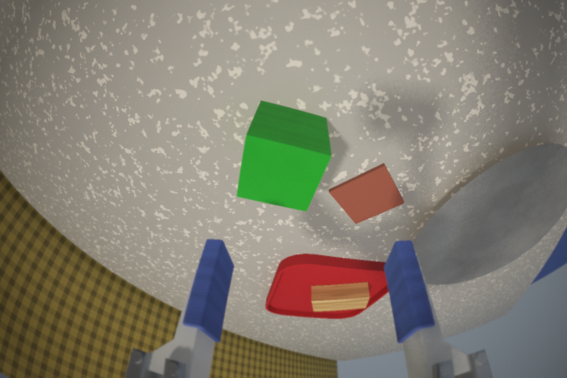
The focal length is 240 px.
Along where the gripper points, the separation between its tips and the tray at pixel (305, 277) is 3.8 inches.
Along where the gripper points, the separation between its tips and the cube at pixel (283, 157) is 1.8 inches.
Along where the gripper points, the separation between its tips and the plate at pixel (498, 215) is 3.7 inches.
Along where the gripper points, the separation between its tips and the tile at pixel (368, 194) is 3.6 inches.
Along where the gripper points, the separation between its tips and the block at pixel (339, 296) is 3.0 inches.
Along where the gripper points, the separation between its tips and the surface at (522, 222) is 3.7 inches.
